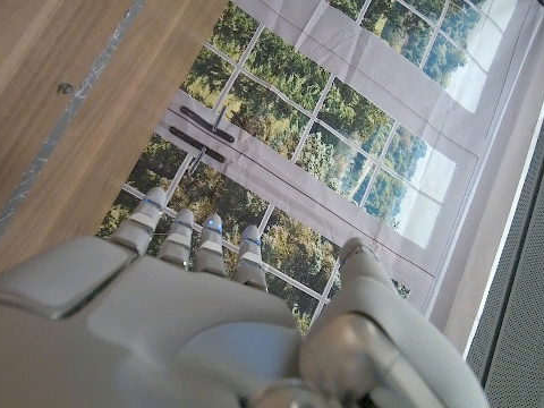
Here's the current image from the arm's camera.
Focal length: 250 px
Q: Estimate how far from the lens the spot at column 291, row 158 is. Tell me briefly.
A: Looks like 57.3 cm.
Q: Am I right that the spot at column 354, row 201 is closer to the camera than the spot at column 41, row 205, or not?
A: Nope
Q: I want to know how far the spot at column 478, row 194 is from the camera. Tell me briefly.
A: Estimated at 71.9 cm.
